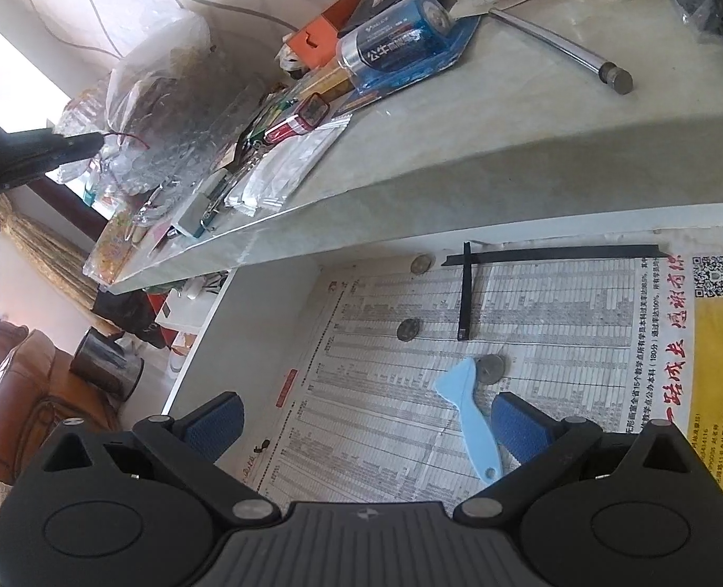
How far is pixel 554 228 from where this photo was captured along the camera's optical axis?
216 mm

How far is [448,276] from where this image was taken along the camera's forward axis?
0.265m

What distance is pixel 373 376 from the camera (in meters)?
0.262

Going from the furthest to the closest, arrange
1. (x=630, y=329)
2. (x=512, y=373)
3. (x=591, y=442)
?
(x=512, y=373) > (x=630, y=329) > (x=591, y=442)

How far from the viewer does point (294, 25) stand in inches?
17.66

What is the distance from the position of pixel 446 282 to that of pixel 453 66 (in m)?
0.148

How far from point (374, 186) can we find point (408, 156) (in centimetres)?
1.5

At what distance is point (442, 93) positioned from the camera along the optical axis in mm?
139

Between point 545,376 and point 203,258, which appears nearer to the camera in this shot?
point 545,376

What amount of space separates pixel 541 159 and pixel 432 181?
37 mm

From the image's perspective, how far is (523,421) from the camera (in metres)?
0.100

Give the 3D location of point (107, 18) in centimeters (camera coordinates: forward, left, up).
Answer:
(48.6, 48.2, 52.8)

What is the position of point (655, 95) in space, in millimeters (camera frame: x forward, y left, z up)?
(68, -74, 51)

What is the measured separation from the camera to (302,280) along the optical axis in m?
0.372

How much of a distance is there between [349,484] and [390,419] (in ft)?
0.160

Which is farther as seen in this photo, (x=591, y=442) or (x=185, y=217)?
(x=185, y=217)

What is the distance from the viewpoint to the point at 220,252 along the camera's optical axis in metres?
0.248

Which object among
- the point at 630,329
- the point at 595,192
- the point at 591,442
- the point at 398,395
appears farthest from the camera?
the point at 398,395

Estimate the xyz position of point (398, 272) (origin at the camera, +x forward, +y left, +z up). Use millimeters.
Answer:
(305, -29, 16)

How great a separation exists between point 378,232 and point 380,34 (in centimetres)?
10.8

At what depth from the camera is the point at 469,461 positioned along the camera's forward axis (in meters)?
0.183

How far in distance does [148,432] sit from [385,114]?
0.153 meters

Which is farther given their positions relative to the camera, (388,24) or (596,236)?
(596,236)
